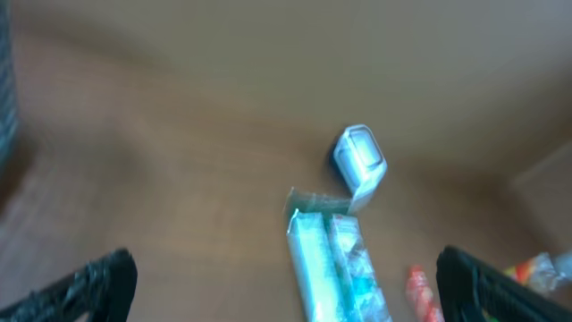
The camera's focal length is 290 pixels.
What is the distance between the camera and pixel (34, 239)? 32.3 centimeters
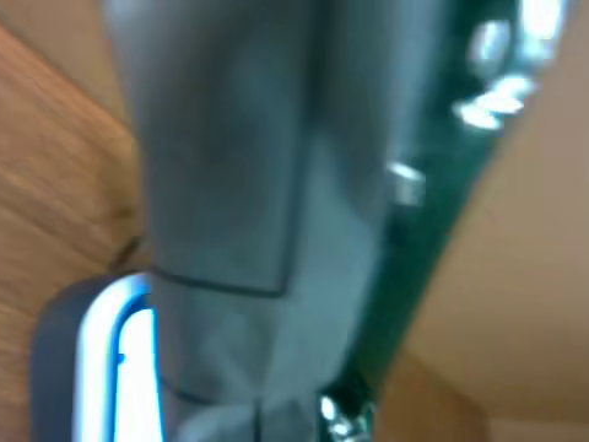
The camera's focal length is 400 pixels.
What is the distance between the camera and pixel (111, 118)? 26.6 centimeters
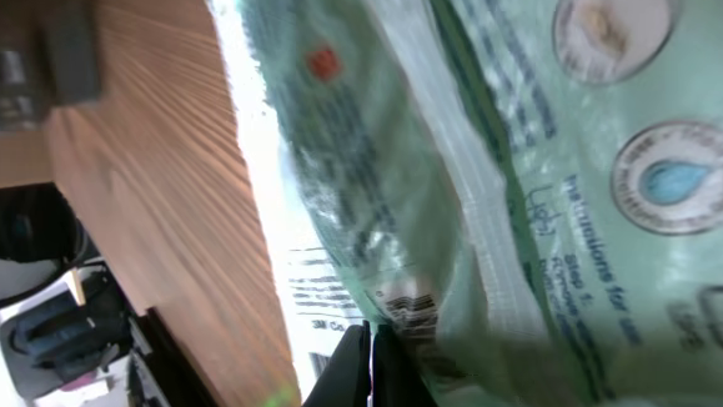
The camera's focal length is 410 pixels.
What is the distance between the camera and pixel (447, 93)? 8.8 centimeters
